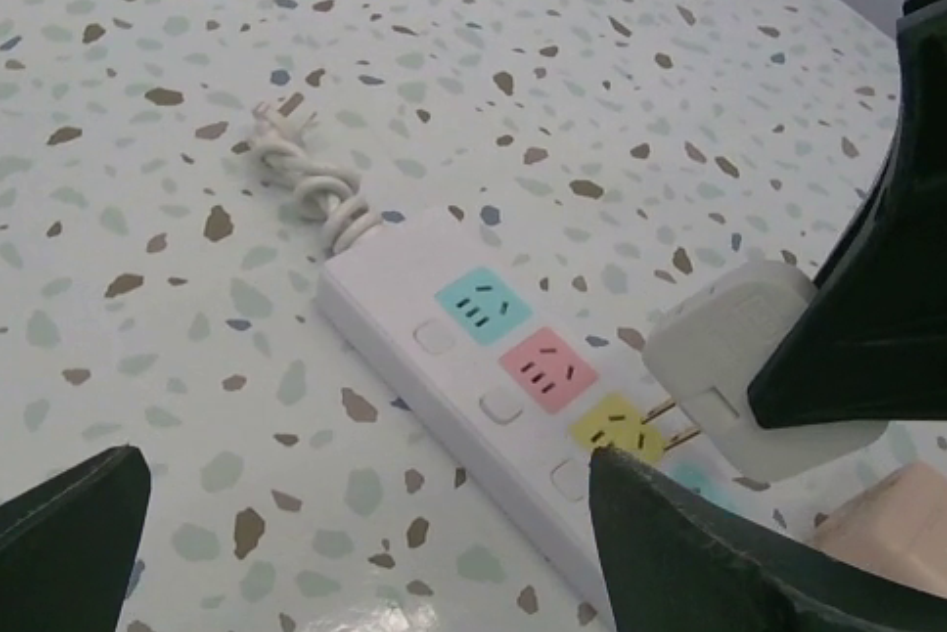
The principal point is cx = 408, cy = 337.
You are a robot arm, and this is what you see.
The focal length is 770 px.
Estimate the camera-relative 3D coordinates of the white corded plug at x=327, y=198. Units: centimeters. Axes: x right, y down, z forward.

(-4.0, -6.8, 37.8)

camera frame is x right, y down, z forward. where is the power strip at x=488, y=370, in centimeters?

(3.4, 1.4, 32.7)

